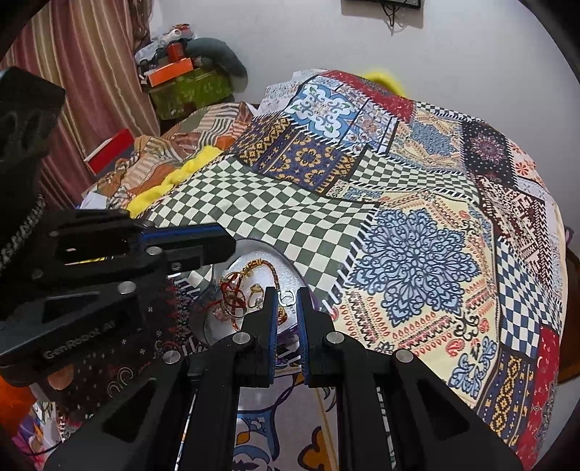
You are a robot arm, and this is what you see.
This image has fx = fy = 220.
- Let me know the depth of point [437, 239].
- Roughly 7.7 in.
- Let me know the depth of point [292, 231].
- Roughly 9.1 in.
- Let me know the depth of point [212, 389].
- Roughly 2.1 in.
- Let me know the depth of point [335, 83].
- Roughly 15.8 in.
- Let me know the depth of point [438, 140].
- Roughly 15.5 in.
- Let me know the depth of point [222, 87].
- Roughly 50.1 in.
